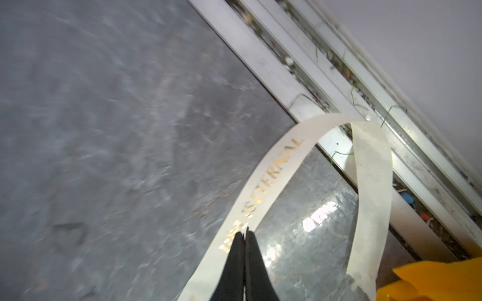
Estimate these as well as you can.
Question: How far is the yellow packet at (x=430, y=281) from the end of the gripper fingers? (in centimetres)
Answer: 12.0 centimetres

